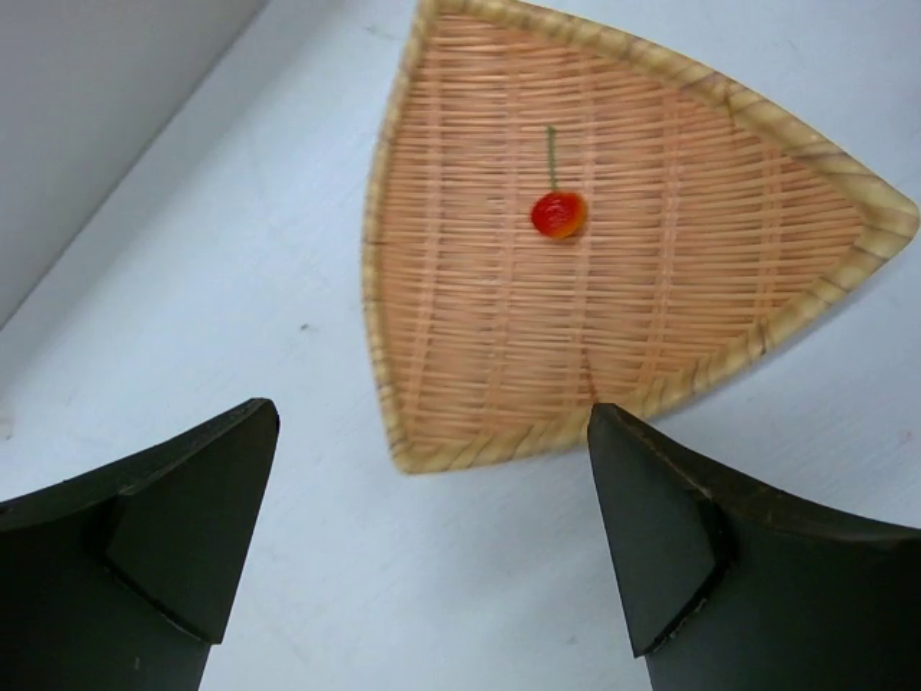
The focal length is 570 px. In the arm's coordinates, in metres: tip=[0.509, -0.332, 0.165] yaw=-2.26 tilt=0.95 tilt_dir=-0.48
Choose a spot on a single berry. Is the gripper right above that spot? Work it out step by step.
Single berry: pixel (560, 215)
Going straight down, the gripper lands at: (514, 394)
Offset right in the image ≈ 0.022 m
Offset up in the image ≈ 0.085 m
Image right, in the arm's axes = (cos(yaw), sin(yaw)) = (cos(-2.26), sin(-2.26)) = (-0.636, -0.772)
Image up, in the arm's axes = (-sin(yaw), cos(yaw)) = (0.772, -0.636)
Move = offset right * image right + offset up * image up = 0.022 * (-0.636, -0.772) + 0.085 * (0.772, -0.636) = (0.052, -0.071) m
Goal = tip + move = (0.509, -0.332) + (0.052, -0.071) = (0.561, -0.403) m
Length of the move = sqrt(0.052^2 + (-0.071)^2) = 0.088 m
Lined up (within 0.02 m)? 0.088 >= 0.02, so no
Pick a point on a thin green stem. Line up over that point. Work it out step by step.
Thin green stem: pixel (550, 151)
Going straight down, the gripper lands at: (514, 394)
Offset right in the image ≈ 0.017 m
Offset up in the image ≈ 0.118 m
Image right, in the arm's axes = (cos(yaw), sin(yaw)) = (cos(-2.26), sin(-2.26)) = (-0.636, -0.772)
Image up, in the arm's axes = (-sin(yaw), cos(yaw)) = (0.772, -0.636)
Move = offset right * image right + offset up * image up = 0.017 * (-0.636, -0.772) + 0.118 * (0.772, -0.636) = (0.080, -0.088) m
Goal = tip + move = (0.509, -0.332) + (0.080, -0.088) = (0.589, -0.420) m
Length of the move = sqrt(0.080^2 + (-0.088)^2) = 0.119 m
Lined up to begin with (within 0.02 m)? 0.119 >= 0.02, so no
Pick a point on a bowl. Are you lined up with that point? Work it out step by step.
Bowl: pixel (377, 259)
Going straight down, the gripper lands at: (514, 394)
Offset right in the image ≈ -0.070 m
Offset up in the image ≈ 0.068 m
Image right, in the arm's axes = (cos(yaw), sin(yaw)) = (cos(-2.26), sin(-2.26)) = (-0.636, -0.772)
Image up, in the arm's axes = (-sin(yaw), cos(yaw)) = (0.772, -0.636)
Move = offset right * image right + offset up * image up = -0.070 * (-0.636, -0.772) + 0.068 * (0.772, -0.636) = (0.097, 0.011) m
Goal = tip + move = (0.509, -0.332) + (0.097, 0.011) = (0.606, -0.321) m
Length of the move = sqrt(0.097^2 + 0.011^2) = 0.098 m
Lined up (within 0.02 m)? 0.098 >= 0.02, so no
